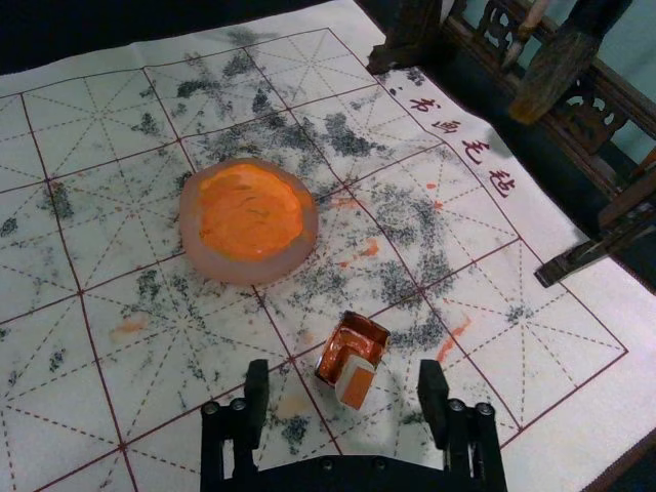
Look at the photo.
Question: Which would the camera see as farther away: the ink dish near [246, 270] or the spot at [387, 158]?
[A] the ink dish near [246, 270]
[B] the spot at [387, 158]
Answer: [B]

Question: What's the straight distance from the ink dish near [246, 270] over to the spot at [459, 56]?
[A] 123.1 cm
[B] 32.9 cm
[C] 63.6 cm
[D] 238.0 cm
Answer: [B]

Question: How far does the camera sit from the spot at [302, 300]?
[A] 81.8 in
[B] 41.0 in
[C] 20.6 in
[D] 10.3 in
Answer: [D]

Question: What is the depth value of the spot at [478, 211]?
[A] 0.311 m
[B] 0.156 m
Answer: [A]

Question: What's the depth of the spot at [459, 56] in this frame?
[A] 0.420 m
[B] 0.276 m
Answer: [A]

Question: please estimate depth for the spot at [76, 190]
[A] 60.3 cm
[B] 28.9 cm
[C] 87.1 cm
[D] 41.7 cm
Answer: [B]

